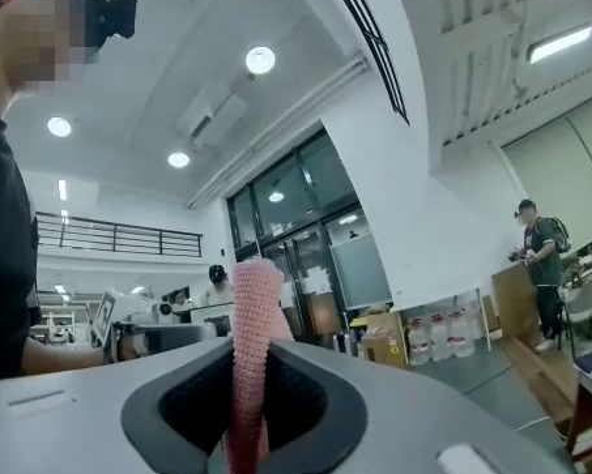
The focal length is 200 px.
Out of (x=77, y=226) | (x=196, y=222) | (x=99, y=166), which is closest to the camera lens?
(x=77, y=226)

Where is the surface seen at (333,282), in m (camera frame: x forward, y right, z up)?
(4.000, 0.777, -0.915)

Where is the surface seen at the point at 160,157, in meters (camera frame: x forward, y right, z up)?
(4.676, -3.914, 2.437)

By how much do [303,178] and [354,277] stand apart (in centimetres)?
248.9

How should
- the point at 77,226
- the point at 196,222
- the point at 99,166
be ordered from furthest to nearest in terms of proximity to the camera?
the point at 196,222
the point at 99,166
the point at 77,226

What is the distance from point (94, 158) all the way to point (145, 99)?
242.3cm

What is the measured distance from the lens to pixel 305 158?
15.374 ft

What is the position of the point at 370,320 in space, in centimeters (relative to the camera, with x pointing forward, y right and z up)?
(293.6, 118.0, -126.4)

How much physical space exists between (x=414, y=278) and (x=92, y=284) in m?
6.765

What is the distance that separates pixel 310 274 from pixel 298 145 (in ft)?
10.150

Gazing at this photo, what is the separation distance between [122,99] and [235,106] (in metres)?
2.825

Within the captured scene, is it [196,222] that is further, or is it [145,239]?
[196,222]

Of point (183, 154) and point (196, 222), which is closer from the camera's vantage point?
point (183, 154)

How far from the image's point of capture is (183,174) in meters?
5.528

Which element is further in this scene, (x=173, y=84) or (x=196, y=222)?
(x=196, y=222)

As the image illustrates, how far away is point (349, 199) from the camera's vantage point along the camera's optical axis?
391.8 centimetres

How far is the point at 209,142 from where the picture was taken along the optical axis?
437.4cm

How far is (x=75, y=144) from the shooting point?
300.4 centimetres

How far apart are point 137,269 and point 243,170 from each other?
12.766ft

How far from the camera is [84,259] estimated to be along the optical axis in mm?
2838

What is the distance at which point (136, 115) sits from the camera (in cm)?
338.0

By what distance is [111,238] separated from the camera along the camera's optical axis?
3620 mm

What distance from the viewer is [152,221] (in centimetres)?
475.5
